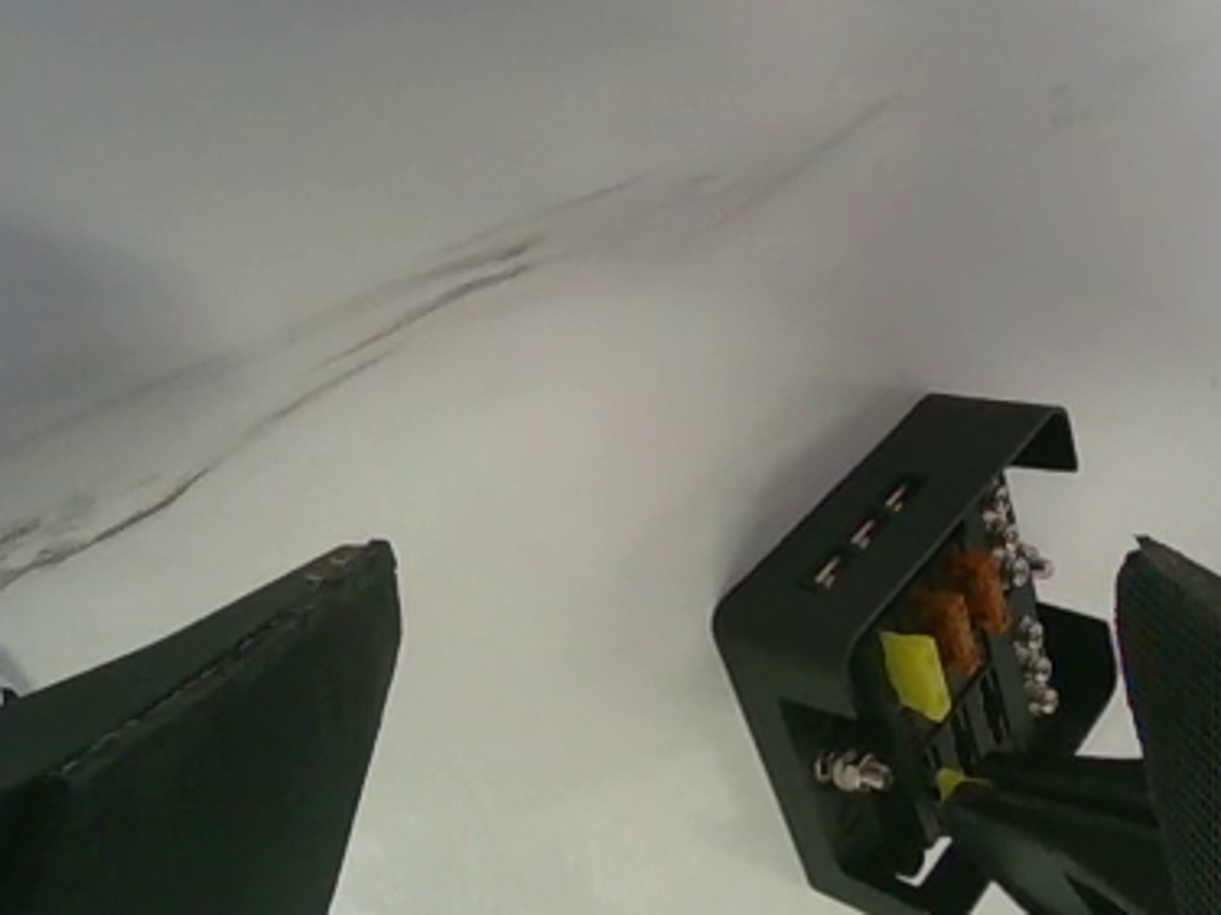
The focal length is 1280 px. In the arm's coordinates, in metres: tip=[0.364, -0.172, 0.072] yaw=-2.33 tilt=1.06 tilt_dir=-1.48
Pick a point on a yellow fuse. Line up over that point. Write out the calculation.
Yellow fuse: pixel (910, 652)
Spot straight below the gripper: (389, 480)
Offset right in the picture ≈ 0.093 m
Offset up in the picture ≈ -0.046 m
Picture right, in the arm's axes = (cos(yaw), sin(yaw)) = (cos(-2.33), sin(-2.33)) = (-0.688, -0.725)
Picture up, in the arm's axes = (-sin(yaw), cos(yaw)) = (0.725, -0.688)
Move = offset right × picture right + offset up × picture up = 0.093 × (-0.688, -0.725) + (-0.046) × (0.725, -0.688) = (-0.097, -0.036) m
Target = tip + move = (0.364, -0.172) + (-0.097, -0.036) = (0.267, -0.208) m
Length of the move = √((-0.097)² + (-0.036)²) = 0.103 m
Lined up to begin with (within 0.02 m)? 0.103 ≥ 0.02, so no
